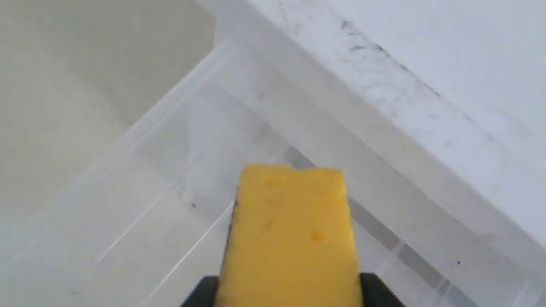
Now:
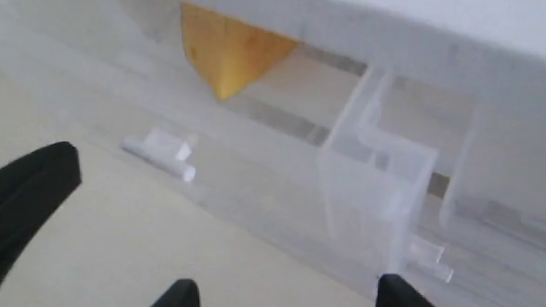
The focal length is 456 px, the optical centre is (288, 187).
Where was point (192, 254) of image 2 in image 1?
[170, 248]
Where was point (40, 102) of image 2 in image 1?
[22, 23]
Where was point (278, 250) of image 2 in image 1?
hidden
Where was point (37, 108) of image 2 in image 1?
[18, 28]
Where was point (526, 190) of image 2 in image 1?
out of view
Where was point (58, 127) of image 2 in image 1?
[41, 61]
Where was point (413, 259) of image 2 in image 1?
out of view
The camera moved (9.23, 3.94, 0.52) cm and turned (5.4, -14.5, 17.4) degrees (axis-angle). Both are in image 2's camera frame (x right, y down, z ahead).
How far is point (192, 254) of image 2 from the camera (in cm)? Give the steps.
Same point in image 1: (170, 248)
Lens distortion: small
Without the rotation = (170, 248) rotated by (-5.4, 14.5, -17.4) degrees = (315, 305)
Shift in x = 315 - 192 = 123 px
Pixels from centre = 315 - 288 = 27 px
Depth = (focal length · move right - pixels from centre · move ahead) / shift = (456 · 9.23 - 27 · 0.52) / 123 = (4208.88 - 14.04) / 123 = 4194.84 / 123 = 34.1 cm
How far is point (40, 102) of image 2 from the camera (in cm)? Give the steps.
Same point in image 1: (22, 23)
Lens distortion: small
Without the rotation = (22, 23) rotated by (-5.4, 14.5, -17.4) degrees = (137, 144)
Shift in x = 137 - 40 = 97 px
Pixels from centre = 137 - 288 = -151 px
Depth = (focal length · move right - pixels from centre · move ahead) / shift = (456 · 9.23 - (-151) · 0.52) / 97 = (4208.88 - (-78.52)) / 97 = 4287.4 / 97 = 44.2 cm
